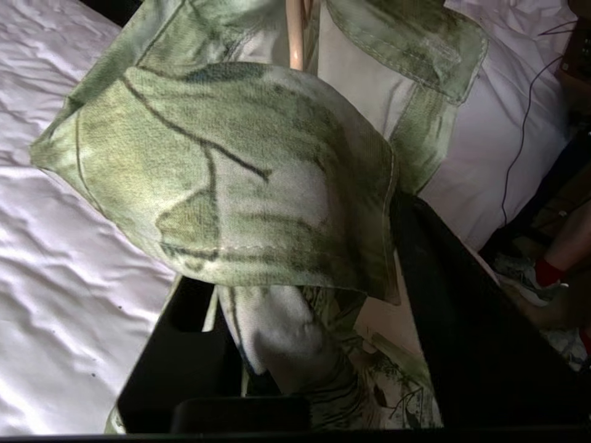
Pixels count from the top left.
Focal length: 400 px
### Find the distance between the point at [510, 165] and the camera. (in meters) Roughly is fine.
1.05 m

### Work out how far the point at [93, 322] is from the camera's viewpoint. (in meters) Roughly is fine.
0.41 m

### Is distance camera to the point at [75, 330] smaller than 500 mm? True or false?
True

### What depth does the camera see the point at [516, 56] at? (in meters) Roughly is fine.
1.15 m

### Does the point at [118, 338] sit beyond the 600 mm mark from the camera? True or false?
False

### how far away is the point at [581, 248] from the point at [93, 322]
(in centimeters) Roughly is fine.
136 cm

